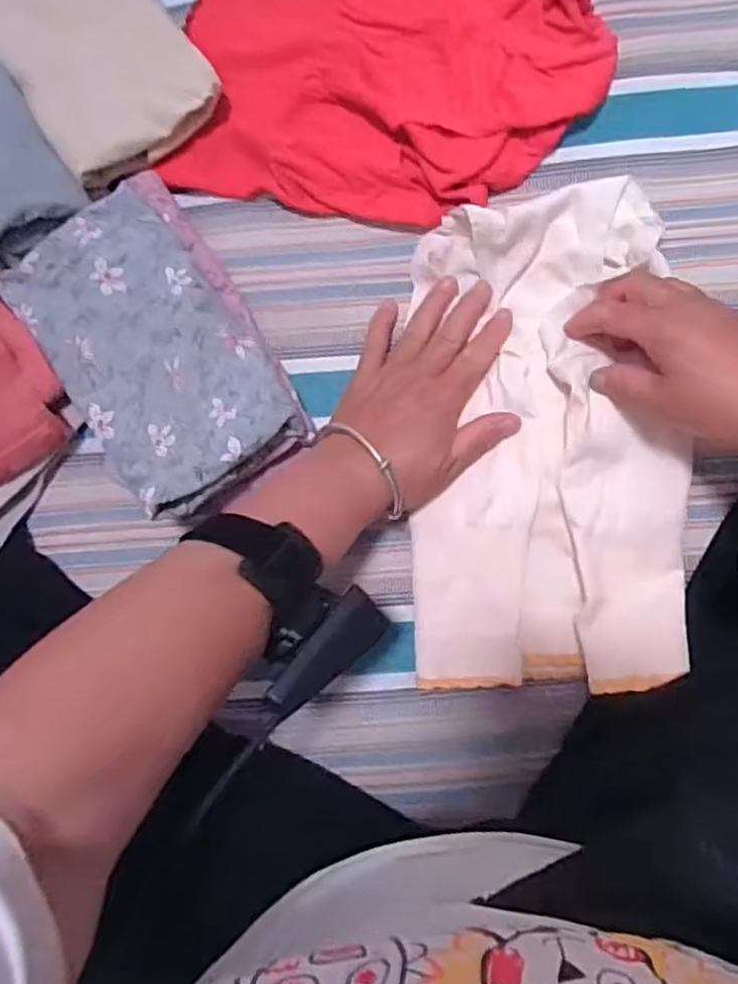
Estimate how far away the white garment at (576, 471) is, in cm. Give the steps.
Endpoints: (601, 178), (601, 694)
Real size ~ 32.2 cm
Size in the image = 694 - 178 = 516 px
Focal length ~ 680 px
Distance from the camera = focal length * real size / size in the image = 680 * 32.2 / 516 = 42.4 cm
